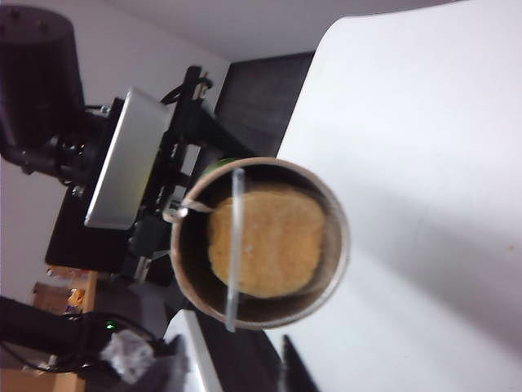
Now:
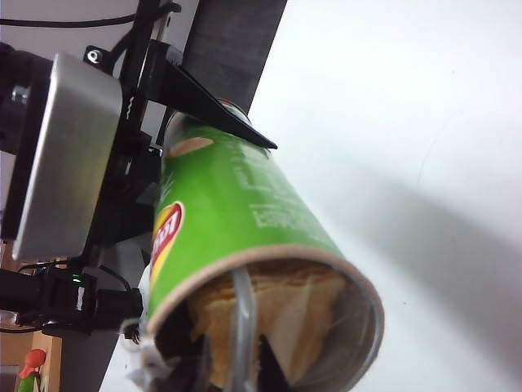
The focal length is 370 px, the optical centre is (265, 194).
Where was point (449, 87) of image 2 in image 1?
[434, 161]
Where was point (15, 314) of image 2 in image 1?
[54, 357]
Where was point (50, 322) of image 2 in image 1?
[85, 364]
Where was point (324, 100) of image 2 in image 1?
[334, 167]
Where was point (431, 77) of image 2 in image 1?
[420, 153]
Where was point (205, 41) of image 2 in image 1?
[232, 105]
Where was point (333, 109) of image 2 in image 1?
[341, 175]
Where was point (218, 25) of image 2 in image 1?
[245, 92]
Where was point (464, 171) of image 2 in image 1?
[448, 232]
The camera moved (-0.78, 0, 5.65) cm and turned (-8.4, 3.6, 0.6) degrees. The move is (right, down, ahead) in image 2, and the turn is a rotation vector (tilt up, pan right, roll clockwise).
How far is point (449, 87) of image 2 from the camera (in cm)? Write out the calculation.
In image 1: (434, 161)
Lens distortion: small
Corrected for the turn = (434, 161) rotated by (8.4, -3.6, -0.6) degrees = (410, 105)
Shift in x = 410 − 449 = -39 px
Pixels from centre = 410 − 265 = 145 px
Depth = (focal length × move right − pixels from centre × move ahead) / shift = (370 × (-0.78) − 145 × 5.65) / (-39) = (-288.6 − 819.25) / (-39) = -1107.85 / (-39) = 28.4 cm
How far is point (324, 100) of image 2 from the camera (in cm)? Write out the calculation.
In image 1: (334, 167)
Lens distortion: small
Corrected for the turn = (334, 167) rotated by (8.4, -3.6, -0.6) degrees = (311, 111)
Shift in x = 311 − 324 = -13 px
Pixels from centre = 311 − 265 = 46 px
Depth = (focal length × move right − pixels from centre × move ahead) / shift = (370 × (-0.78) − 46 × 5.65) / (-13) = (-288.6 − 259.9) / (-13) = -548.5 / (-13) = 42.2 cm
